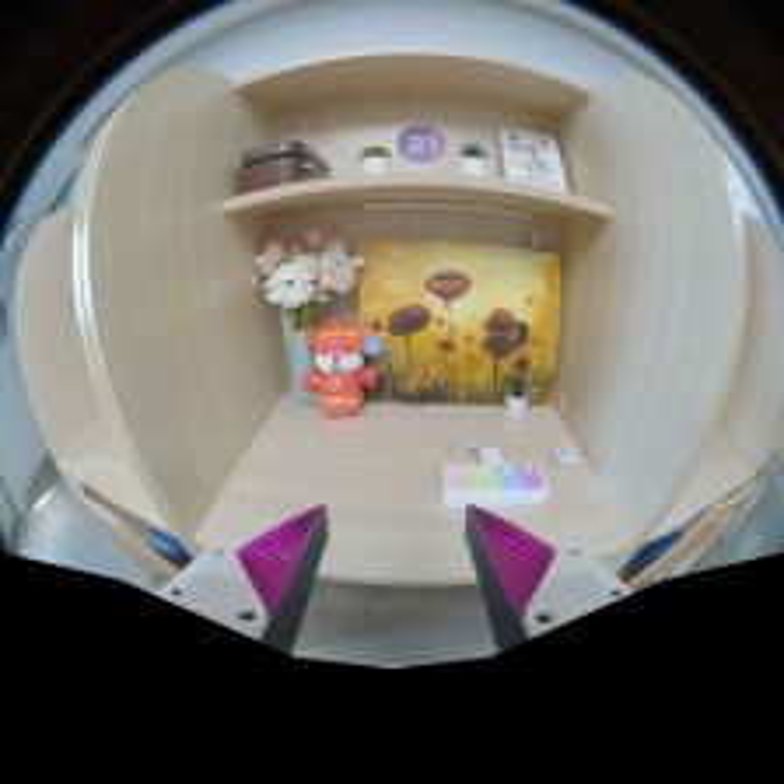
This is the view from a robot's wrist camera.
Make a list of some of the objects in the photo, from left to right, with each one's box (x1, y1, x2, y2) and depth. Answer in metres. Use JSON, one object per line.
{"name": "brown leather case", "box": [242, 140, 329, 192], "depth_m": 0.412}
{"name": "pink and white flower", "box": [252, 252, 276, 276], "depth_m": 0.604}
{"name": "pink and white flower", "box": [262, 242, 284, 266], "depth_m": 0.587}
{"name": "blue vase", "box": [290, 332, 315, 410], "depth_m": 0.701}
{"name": "red plush toy", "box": [301, 318, 378, 420], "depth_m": 0.696}
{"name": "pink and white flower", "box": [304, 228, 326, 252], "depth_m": 0.605}
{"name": "pink and white flower", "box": [318, 266, 343, 301], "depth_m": 0.631}
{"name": "sunflower painting", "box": [360, 242, 560, 406], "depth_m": 0.702}
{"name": "small potted plant", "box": [360, 147, 392, 175], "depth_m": 0.463}
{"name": "purple round sign", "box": [399, 126, 444, 164], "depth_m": 0.563}
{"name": "white pill organizer", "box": [444, 462, 550, 508], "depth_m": 0.486}
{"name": "small potted plant", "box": [458, 144, 486, 175], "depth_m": 0.445}
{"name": "white framed print", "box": [500, 130, 567, 192], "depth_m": 0.504}
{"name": "small potted plant", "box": [504, 368, 528, 416], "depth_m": 0.696}

